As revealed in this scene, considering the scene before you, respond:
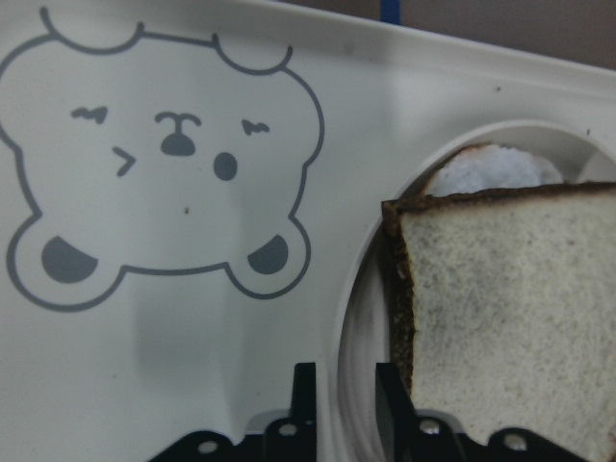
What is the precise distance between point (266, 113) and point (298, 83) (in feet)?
0.061

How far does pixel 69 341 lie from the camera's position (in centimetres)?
15.9

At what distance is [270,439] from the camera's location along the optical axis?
0.110m

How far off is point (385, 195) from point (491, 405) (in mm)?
99

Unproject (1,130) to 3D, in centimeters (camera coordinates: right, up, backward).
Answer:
(-10.6, 3.4, -15.1)

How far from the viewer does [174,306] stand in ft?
0.562

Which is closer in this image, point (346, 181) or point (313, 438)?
point (313, 438)

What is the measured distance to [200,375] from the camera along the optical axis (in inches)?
6.87

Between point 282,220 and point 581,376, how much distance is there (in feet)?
0.484

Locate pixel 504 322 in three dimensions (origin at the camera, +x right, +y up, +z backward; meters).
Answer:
(0.079, -0.038, -0.182)

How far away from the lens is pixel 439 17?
0.203m

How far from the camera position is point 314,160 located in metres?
0.186

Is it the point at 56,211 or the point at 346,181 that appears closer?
the point at 56,211

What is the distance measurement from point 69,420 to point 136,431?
0.077ft

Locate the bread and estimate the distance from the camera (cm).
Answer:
(511,328), 18.3 cm

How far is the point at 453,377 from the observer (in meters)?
0.178

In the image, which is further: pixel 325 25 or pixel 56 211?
pixel 325 25

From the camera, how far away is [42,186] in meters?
0.156
